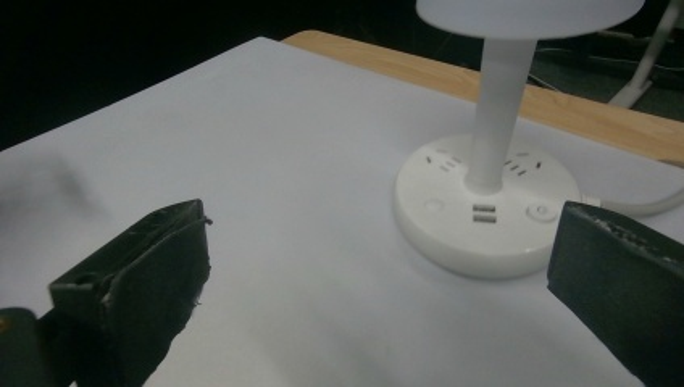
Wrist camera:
- point column 26, row 68 distance from viewpoint (meters): 0.480
- point column 321, row 134 → point column 26, row 68 length (meters): 0.449
- viewer distance to point column 639, row 78 (meters): 1.392
